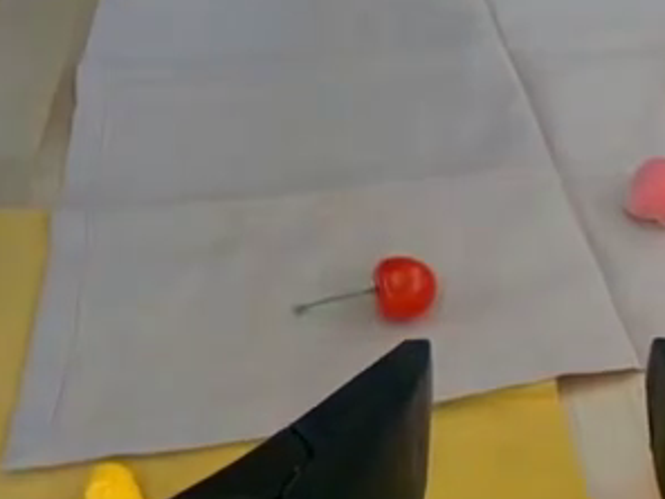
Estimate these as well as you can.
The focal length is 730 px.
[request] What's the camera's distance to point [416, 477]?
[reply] 9.0 cm
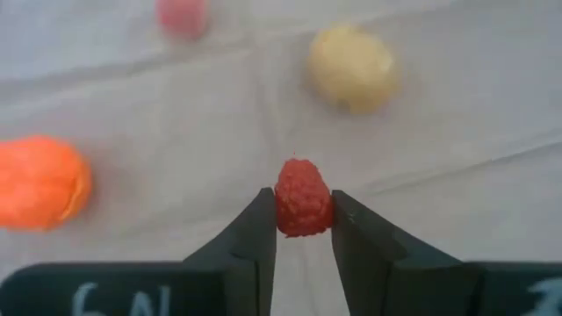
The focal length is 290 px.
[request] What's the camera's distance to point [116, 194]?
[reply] 18.0 cm
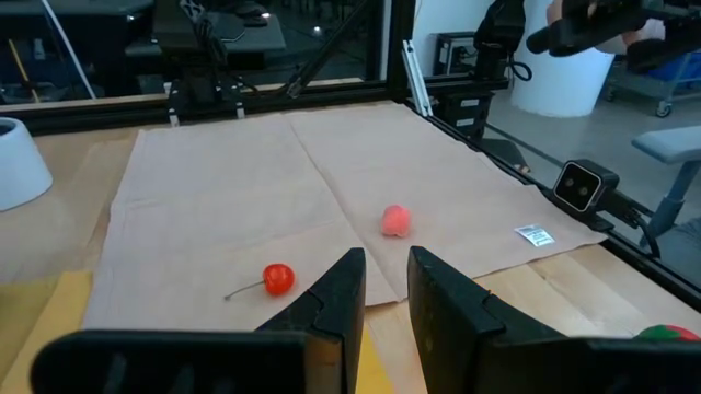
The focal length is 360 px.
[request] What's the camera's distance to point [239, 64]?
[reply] 86.2 cm
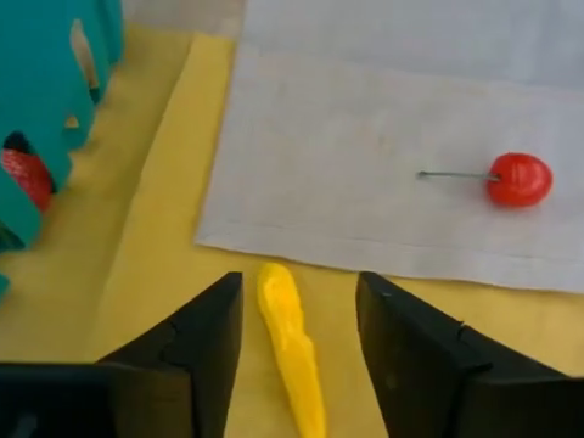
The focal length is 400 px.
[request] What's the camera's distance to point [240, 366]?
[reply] 14.7 cm
